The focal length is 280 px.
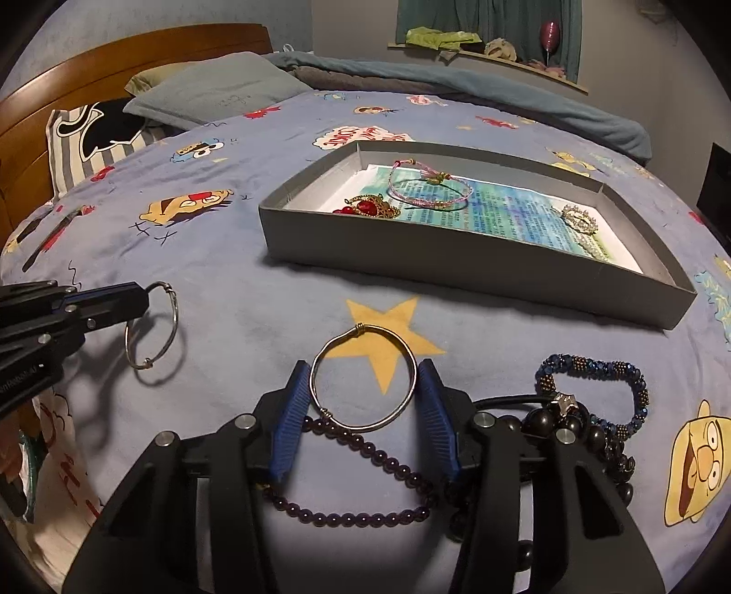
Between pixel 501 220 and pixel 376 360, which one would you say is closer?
pixel 376 360

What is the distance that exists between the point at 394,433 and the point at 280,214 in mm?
122

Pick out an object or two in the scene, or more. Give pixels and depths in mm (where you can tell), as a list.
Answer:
- pink cord bracelet (429, 187)
- wooden headboard (113, 64)
- pearl-like circlet (580, 220): 207 mm
- gold-and-silver bangle (363, 377)
- blue beaded bracelet (594, 379)
- grey shallow box (457, 269): 134 mm

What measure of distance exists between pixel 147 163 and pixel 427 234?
619 mm

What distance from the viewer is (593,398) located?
0.094 m

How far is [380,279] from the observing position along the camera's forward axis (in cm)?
15.2

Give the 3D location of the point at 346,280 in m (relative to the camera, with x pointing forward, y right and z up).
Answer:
(0.153, -0.009, 0.010)

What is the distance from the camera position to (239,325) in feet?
0.450

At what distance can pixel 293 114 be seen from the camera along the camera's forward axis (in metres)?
0.567

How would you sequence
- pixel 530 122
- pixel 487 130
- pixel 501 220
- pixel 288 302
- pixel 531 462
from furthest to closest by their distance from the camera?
pixel 530 122 > pixel 487 130 > pixel 501 220 > pixel 288 302 > pixel 531 462

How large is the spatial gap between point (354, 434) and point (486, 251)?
0.100 metres

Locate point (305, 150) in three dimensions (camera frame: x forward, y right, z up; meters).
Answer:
(0.352, -0.079, 0.210)

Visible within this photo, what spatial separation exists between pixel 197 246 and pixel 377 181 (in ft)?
0.577

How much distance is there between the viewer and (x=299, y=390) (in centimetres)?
10.1

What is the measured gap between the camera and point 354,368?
12.3cm

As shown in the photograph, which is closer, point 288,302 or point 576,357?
point 576,357

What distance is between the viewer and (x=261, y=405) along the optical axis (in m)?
0.089

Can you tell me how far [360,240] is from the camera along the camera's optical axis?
13.9cm
